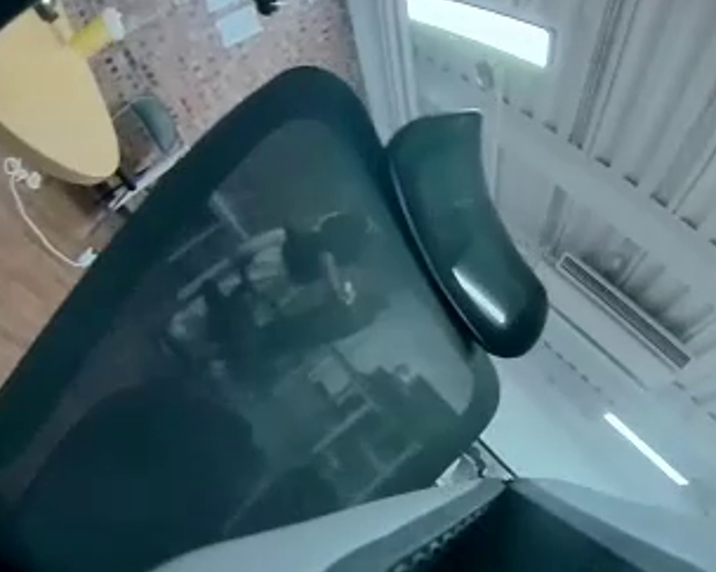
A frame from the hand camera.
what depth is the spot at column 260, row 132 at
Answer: about 0.285 m
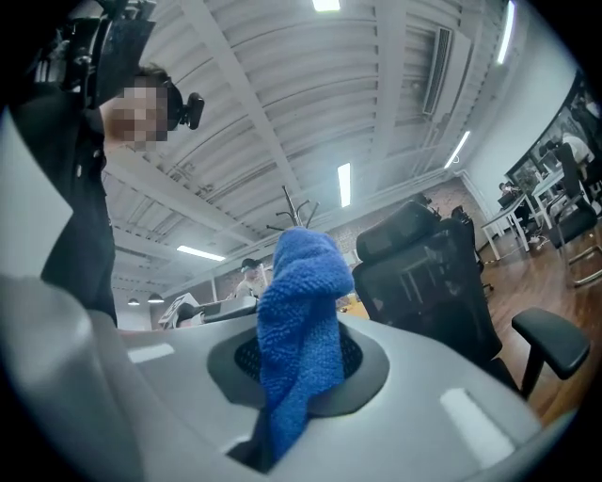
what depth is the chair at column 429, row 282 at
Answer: about 0.399 m
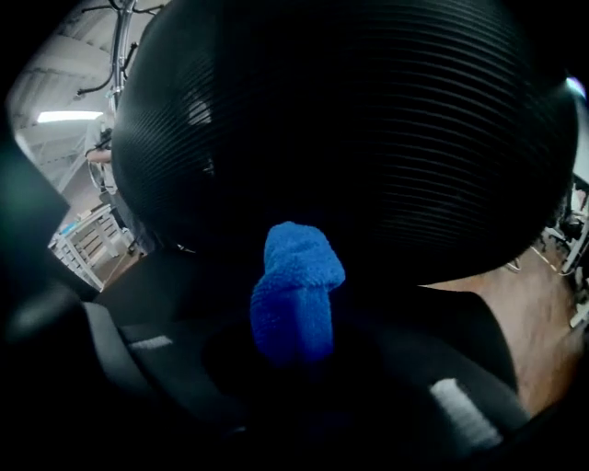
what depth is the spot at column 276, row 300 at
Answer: about 0.064 m
